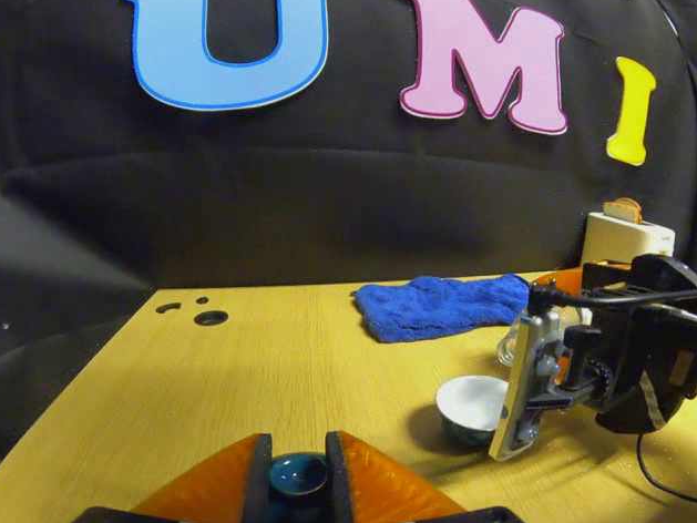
Q: I need to know: is the point at (379, 211) nearer the camera than the point at (378, 499) is?
A: No
Q: Which is further into the scene, the point at (96, 99) or the point at (41, 267)?
A: The point at (41, 267)
Q: Please report the distance between the lens and the point at (377, 375).
A: Roughly 15.8 inches
Q: What is the Euclidean distance between the point at (379, 211) and the point at (378, 499)?
A: Roughly 21.7 inches
